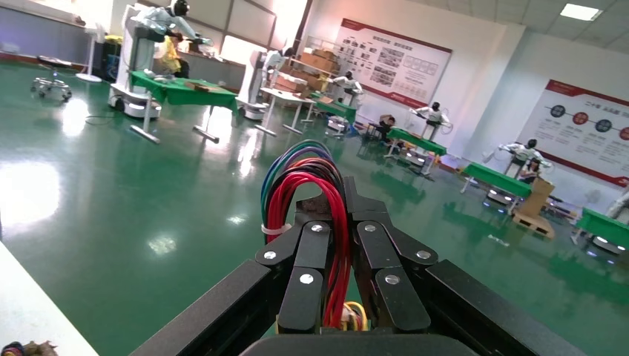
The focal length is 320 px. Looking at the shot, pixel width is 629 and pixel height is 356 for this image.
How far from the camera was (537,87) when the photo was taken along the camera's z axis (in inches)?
260.19

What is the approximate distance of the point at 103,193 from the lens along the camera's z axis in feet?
8.313

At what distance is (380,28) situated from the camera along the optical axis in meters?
8.027

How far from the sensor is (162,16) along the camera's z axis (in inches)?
160.77

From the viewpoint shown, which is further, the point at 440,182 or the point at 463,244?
the point at 440,182

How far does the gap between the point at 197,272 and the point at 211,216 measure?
28.46 inches

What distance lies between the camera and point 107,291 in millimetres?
1736

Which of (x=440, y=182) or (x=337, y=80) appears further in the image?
(x=337, y=80)

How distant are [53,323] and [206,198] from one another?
2.275m

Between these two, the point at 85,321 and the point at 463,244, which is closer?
the point at 85,321

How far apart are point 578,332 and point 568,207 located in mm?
4329

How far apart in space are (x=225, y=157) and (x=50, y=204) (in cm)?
200.7

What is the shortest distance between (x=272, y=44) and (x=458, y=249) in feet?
23.792

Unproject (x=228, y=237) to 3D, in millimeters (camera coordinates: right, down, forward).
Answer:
(-694, 439, 2531)

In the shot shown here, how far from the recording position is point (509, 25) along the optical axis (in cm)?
659.3

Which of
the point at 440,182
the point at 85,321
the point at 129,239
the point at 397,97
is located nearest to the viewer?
the point at 85,321

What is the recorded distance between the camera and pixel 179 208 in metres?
2.680

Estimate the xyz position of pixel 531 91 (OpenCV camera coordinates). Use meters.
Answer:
(4.463, -1.873, 6.667)

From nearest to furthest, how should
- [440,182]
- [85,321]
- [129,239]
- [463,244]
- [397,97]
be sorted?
[85,321], [129,239], [463,244], [440,182], [397,97]

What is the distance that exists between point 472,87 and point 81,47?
7.509 metres

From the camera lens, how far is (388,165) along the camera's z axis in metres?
6.355

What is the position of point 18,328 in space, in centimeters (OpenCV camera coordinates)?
(-66.0, 32.6, 71.0)

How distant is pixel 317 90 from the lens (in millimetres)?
8640
